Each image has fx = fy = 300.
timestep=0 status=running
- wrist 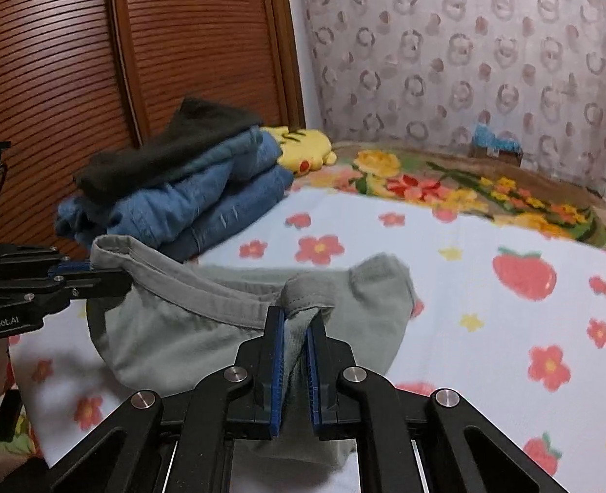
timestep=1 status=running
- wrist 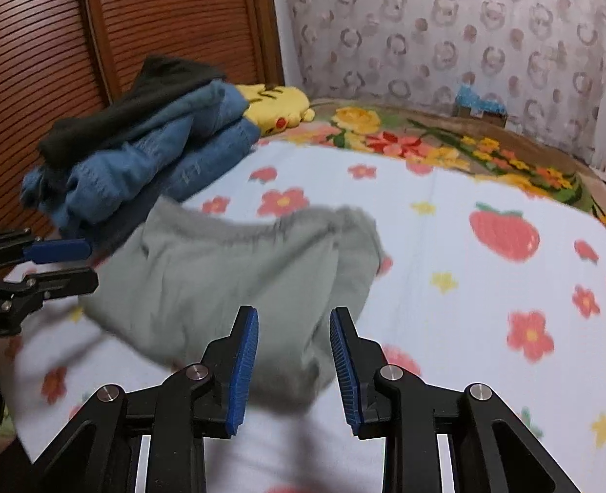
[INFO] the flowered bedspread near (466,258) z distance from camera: 231mm
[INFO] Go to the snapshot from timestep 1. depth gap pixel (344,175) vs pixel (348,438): 202mm
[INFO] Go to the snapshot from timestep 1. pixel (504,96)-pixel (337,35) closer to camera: pixel (504,96)
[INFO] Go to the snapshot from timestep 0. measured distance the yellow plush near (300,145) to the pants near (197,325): 1067mm
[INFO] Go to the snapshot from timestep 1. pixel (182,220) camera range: 263mm
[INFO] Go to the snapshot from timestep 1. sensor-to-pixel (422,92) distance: 1679mm
